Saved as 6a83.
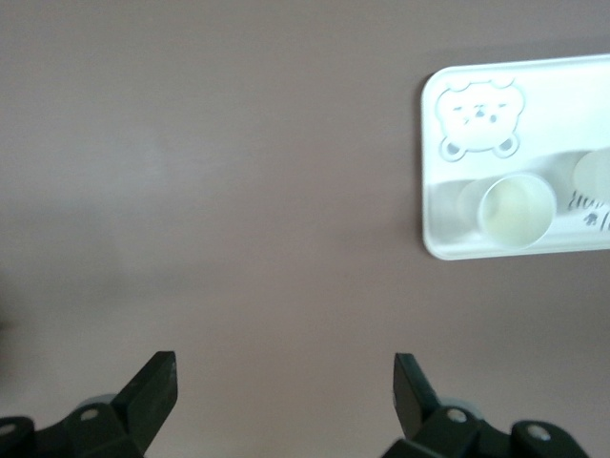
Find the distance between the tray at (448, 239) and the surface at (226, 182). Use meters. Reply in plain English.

The distance is about 0.279 meters.

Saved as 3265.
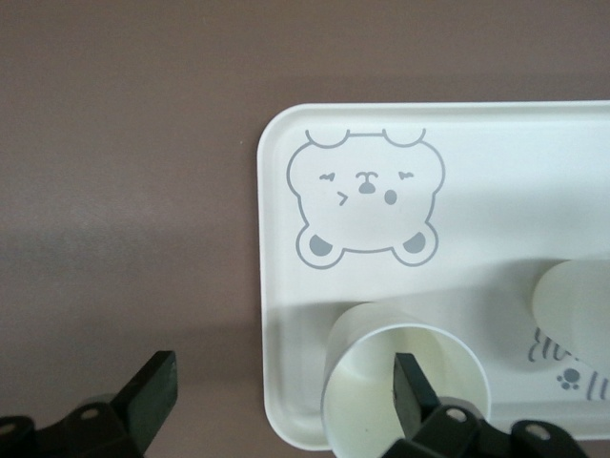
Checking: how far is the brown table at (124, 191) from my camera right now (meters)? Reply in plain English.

About 0.240 meters.

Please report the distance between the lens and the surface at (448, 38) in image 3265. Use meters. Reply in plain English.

It's roughly 0.241 meters from the lens.

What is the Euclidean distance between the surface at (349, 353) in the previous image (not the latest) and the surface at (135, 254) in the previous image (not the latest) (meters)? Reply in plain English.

approx 0.303 meters

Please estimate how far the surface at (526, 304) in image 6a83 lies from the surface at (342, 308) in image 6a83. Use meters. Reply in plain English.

That's roughly 0.236 meters.

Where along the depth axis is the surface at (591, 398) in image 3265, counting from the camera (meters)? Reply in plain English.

Looks like 0.253 meters.

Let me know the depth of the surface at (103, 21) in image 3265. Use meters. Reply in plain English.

The depth is 0.235 meters.

